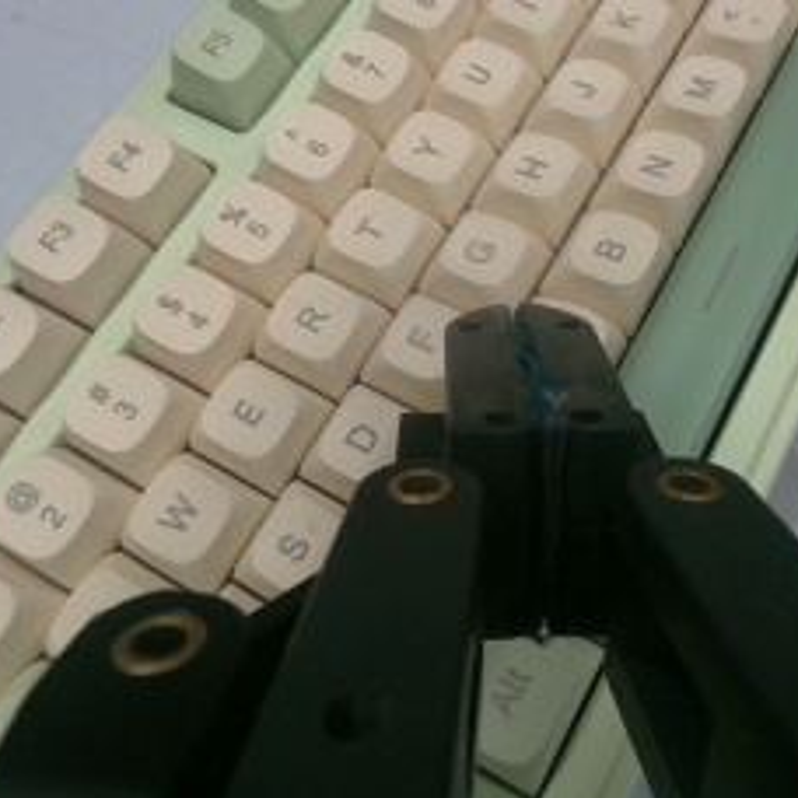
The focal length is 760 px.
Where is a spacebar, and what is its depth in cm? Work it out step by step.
Position in the image: (701, 330)
Endpoints: (706, 214), (797, 260)
Size in pixels = √((797 − 706)² + (260 − 214)²) = 102 px
Physical size ≈ 1.7 cm
Depth = focal length × physical size ÷ size in pixels = 760 × 1.7 ÷ 102 = 12.7 cm
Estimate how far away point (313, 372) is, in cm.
12.4
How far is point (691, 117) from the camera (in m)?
0.13
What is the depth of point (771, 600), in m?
0.06
